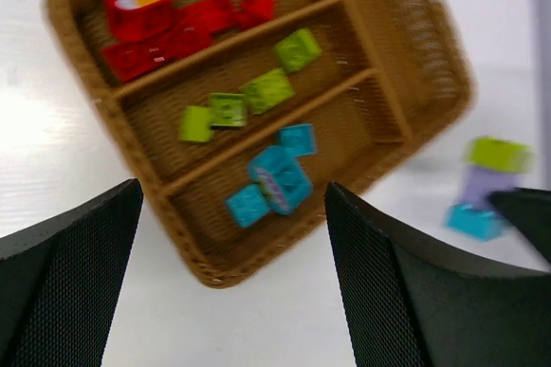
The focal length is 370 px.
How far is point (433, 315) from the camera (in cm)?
6.4
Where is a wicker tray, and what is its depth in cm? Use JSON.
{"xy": [387, 84], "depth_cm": 39.9}
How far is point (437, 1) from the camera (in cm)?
43.3
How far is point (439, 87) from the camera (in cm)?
47.0
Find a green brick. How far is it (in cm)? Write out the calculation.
Pixel: (297, 49)
Opposite edges: (288, 36), (306, 64)
Size in the image = √((306 − 288)² + (64 − 36)²) = 33 px
True size ≈ 3.5 cm
Distance from the camera = focal length × true size ÷ size in the image = 370 × 3.5 ÷ 33 = 39.2 cm
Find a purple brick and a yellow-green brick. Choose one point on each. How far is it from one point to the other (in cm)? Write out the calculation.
Purple brick: pixel (485, 181), depth ≈ 29.9 cm
Yellow-green brick: pixel (495, 154), depth ≈ 29.3 cm
Gap across the image ≈ 2.3 cm
Depth gap = 29.9 − 29.3 = 0.6 cm
Total distance = √(gap across the image² + depth gap²) = √(2.3² + 0.6²) = 2.4 cm
